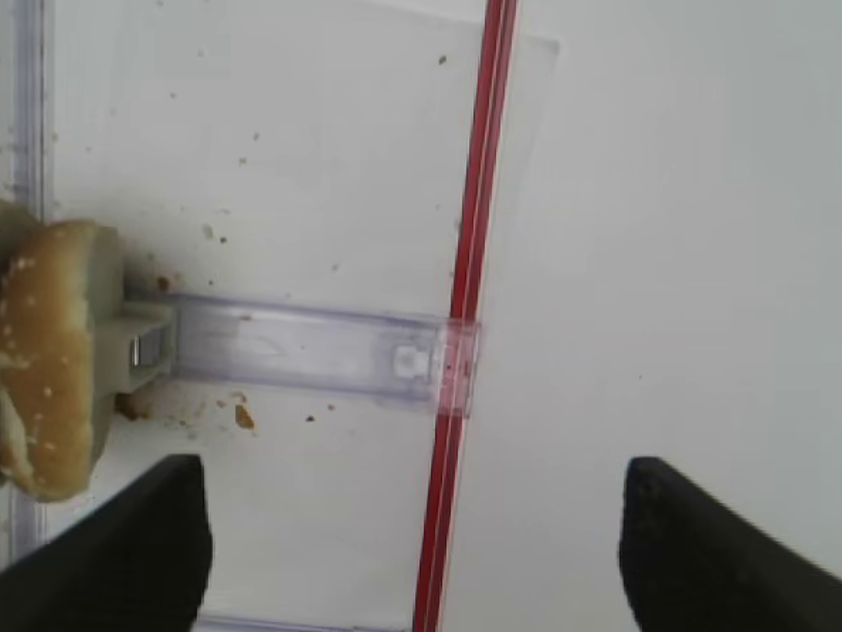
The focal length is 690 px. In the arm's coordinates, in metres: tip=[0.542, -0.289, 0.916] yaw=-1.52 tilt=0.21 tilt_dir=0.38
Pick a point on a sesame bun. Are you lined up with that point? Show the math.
Sesame bun: pixel (61, 289)
Going straight down, the gripper lands at: (439, 335)
Gap right in the picture ≈ -0.099 m
Gap up in the picture ≈ 0.028 m
Picture right, in the arm's axes = (cos(yaw), sin(yaw)) = (cos(-1.52), sin(-1.52)) = (0.051, -0.999)
Picture up, in the arm's axes = (-sin(yaw), cos(yaw)) = (0.999, 0.051)
Move = gap right × picture right + gap up × picture up = -0.099 × (0.051, -0.999) + 0.028 × (0.999, 0.051) = (0.023, 0.100) m
Goal = tip + move = (0.542, -0.289) + (0.023, 0.100) = (0.565, -0.189) m
Length of the move = √(0.023² + 0.100²) = 0.103 m
Lined up (within 0.02 m)? 0.103 ≥ 0.02, so no
